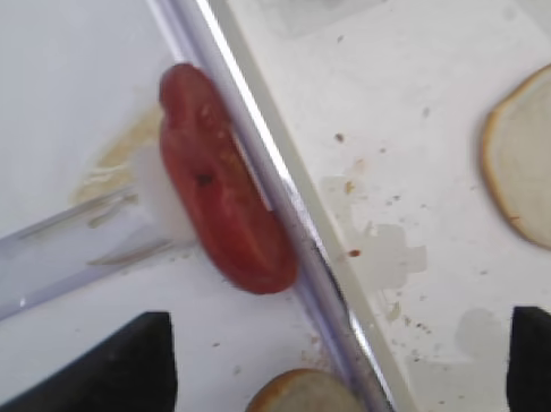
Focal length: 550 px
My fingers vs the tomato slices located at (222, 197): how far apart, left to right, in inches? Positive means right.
-1.6
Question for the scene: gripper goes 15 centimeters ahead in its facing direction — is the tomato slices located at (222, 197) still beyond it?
Nope
